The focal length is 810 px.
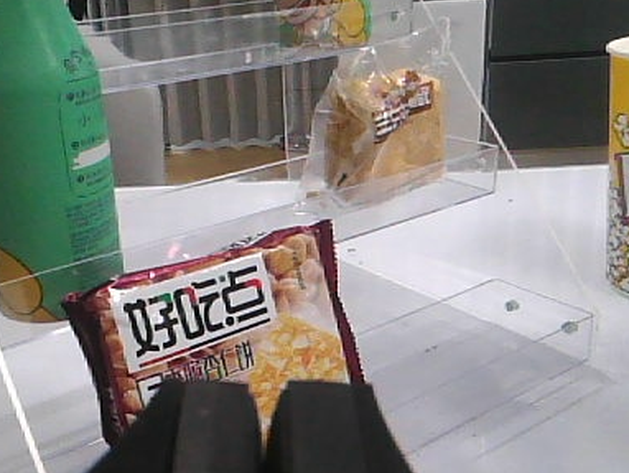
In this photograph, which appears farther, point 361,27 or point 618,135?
point 618,135

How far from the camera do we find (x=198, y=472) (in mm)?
89

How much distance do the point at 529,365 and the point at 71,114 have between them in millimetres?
330

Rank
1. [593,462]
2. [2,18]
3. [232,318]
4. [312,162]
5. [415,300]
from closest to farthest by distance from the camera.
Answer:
[2,18]
[232,318]
[593,462]
[312,162]
[415,300]

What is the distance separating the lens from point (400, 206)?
50.4cm

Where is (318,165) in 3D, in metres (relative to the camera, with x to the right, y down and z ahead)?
(0.003, -0.046, 0.528)

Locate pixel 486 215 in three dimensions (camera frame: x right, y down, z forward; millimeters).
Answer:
(169, -21, 806)

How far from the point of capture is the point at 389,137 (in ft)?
1.59

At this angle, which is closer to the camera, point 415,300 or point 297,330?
point 297,330

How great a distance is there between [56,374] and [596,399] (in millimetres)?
343

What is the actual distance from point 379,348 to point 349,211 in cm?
11.4

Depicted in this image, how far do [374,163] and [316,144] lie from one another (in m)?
0.06

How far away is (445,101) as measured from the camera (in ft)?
1.71

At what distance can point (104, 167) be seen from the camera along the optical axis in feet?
1.24

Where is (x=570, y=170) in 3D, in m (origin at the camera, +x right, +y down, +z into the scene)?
(0.284, -0.073, 0.922)

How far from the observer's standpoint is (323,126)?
520 mm

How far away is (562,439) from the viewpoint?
45.1 centimetres

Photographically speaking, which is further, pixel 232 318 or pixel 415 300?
pixel 415 300

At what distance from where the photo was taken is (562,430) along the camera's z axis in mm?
458

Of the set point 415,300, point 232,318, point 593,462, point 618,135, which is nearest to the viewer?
point 232,318

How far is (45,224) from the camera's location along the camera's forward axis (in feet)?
1.18

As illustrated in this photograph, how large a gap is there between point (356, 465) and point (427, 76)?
0.45 meters

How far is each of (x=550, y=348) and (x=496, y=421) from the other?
99 millimetres
